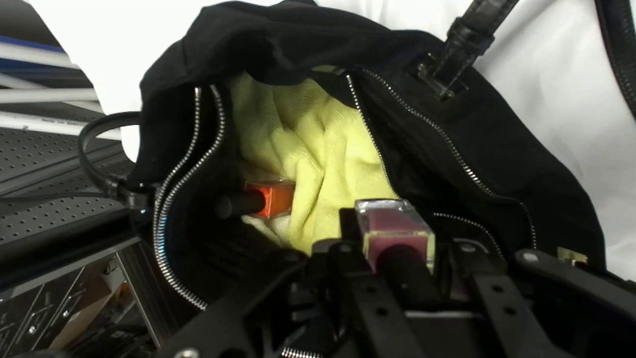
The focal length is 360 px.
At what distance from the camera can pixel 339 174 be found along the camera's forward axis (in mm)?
274

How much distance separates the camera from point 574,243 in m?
0.19

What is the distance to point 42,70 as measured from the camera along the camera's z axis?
985mm

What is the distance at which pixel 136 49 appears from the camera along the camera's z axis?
383mm

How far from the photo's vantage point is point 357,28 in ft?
0.56

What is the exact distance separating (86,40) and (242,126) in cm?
27.5

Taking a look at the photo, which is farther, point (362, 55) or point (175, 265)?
point (175, 265)

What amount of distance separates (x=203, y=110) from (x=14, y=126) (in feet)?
2.64

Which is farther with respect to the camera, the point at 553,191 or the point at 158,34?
the point at 158,34

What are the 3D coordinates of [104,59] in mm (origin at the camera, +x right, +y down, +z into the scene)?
(-237, -134, 403)

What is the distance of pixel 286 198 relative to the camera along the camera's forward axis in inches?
11.19

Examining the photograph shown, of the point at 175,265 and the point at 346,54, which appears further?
the point at 175,265

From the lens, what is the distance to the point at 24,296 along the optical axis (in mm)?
821

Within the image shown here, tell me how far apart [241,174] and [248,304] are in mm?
194

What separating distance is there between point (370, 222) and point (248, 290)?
0.200ft

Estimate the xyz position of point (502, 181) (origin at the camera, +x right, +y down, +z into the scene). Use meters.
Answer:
(0.100, 0.000, 0.200)

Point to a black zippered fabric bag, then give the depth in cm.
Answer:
[477, 130], 18.6 cm

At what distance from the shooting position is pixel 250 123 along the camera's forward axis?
0.27 meters
